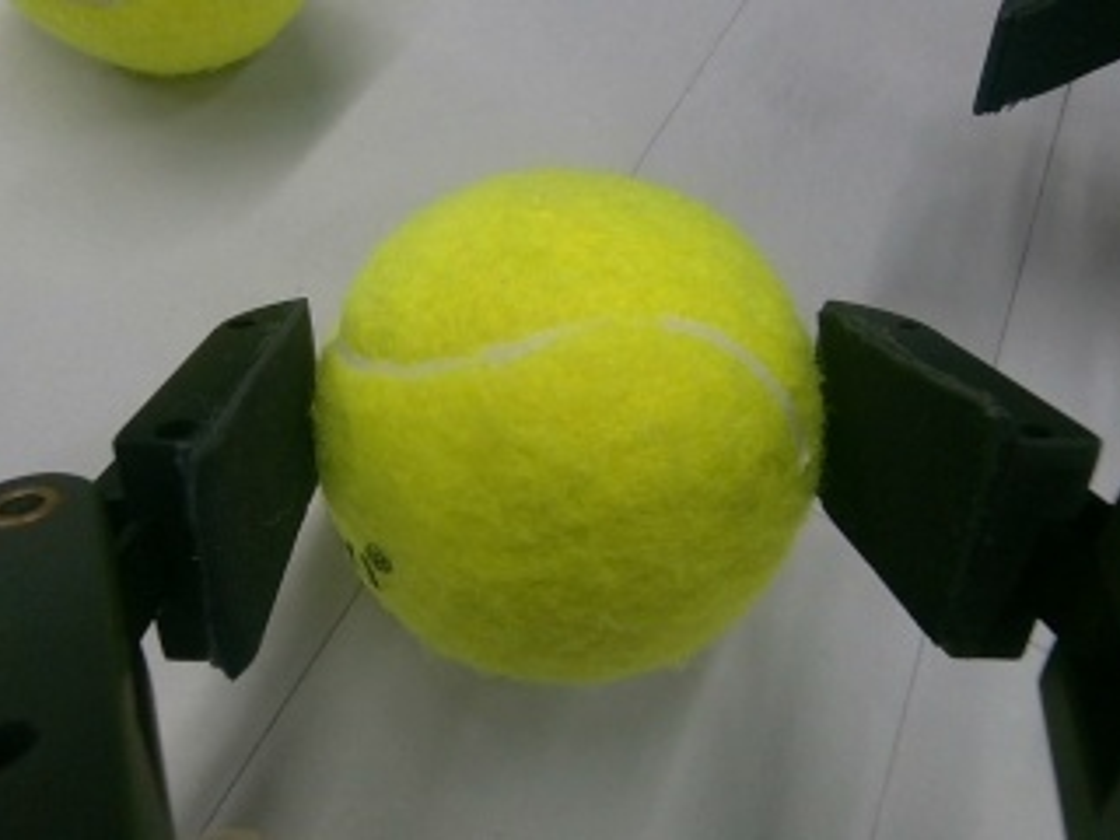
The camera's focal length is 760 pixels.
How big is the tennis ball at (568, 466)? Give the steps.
Real size ~ 5.4 cm
Edges: (568, 173), (568, 680)
Apparent size = 680 - 173 = 507 px
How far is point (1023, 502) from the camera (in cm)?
7.3
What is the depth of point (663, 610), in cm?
7.3
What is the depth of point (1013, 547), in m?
0.075
